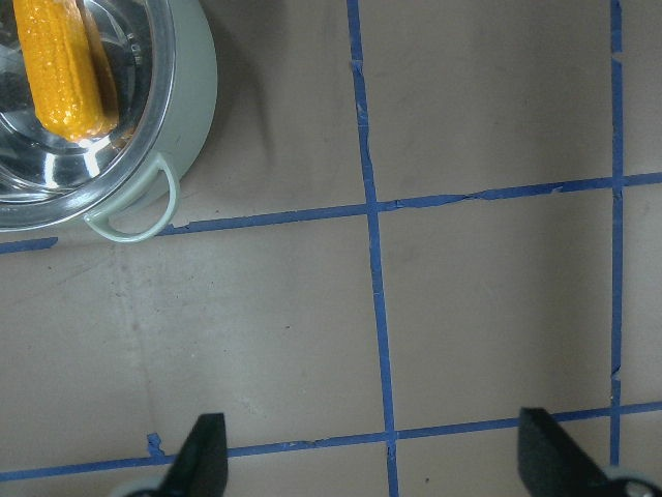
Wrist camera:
- distance, fingertips to the corn at column 65, row 71: 33.2 centimetres
